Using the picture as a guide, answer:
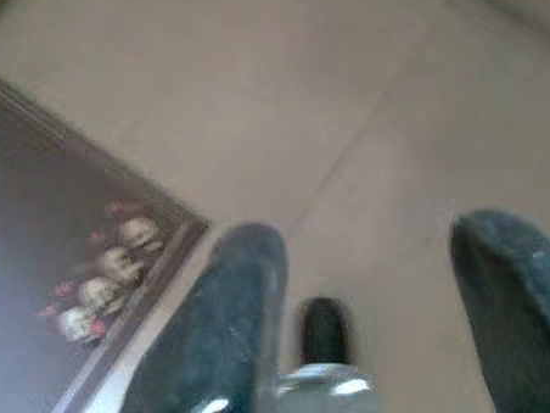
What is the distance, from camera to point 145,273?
0.686 m

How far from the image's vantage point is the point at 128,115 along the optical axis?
72.2 centimetres

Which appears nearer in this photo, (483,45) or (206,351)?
(206,351)

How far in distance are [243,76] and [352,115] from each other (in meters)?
0.165

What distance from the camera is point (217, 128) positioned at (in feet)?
2.304

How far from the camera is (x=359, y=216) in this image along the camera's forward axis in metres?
0.665

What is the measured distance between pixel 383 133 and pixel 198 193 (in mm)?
269

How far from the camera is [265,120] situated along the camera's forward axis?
2.285 ft

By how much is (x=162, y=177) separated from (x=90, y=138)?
0.124 m

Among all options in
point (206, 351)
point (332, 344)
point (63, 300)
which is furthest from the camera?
point (63, 300)

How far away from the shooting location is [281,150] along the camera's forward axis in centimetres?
68.8

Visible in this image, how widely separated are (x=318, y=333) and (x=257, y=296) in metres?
0.561

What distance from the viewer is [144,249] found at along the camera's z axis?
69.0 centimetres

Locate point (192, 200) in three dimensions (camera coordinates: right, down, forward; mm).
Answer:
(-114, -8, 691)

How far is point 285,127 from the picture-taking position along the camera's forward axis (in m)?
0.692

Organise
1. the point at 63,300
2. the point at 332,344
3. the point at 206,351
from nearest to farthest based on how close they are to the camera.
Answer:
the point at 206,351, the point at 332,344, the point at 63,300

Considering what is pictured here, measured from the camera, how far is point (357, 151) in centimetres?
67.7

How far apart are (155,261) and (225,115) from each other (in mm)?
226

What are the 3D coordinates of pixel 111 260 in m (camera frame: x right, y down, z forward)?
(-0.227, 0.075, 0.695)

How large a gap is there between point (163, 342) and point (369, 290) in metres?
0.611

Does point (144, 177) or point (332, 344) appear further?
point (144, 177)

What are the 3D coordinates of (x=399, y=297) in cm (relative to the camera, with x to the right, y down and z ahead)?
(16.5, 12.1, 64.2)

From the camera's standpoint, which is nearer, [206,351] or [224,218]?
[206,351]
